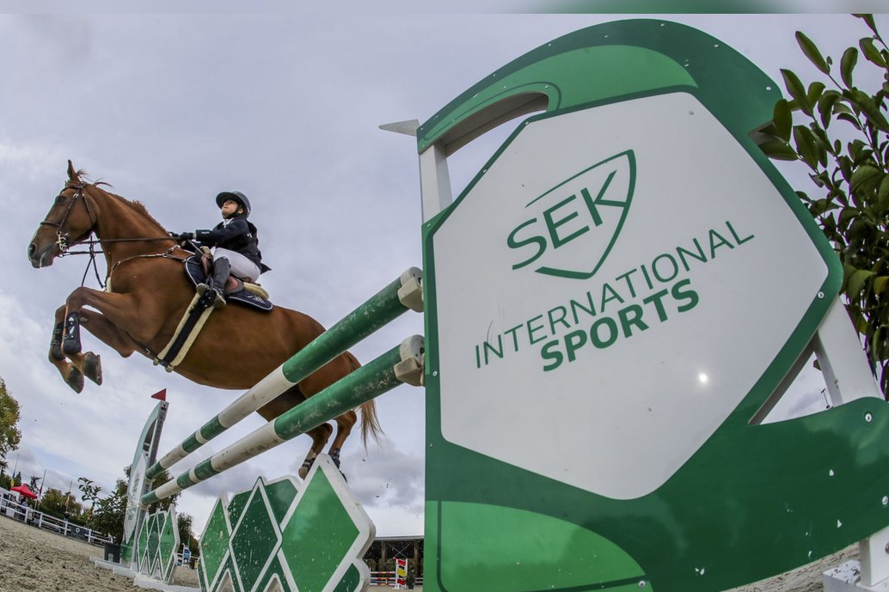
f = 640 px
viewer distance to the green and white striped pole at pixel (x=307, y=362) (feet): 9.7
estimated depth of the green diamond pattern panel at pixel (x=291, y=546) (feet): 9.0
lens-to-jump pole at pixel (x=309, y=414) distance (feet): 9.2
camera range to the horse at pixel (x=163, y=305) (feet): 14.2
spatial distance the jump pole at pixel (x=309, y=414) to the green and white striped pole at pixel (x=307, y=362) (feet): 0.9
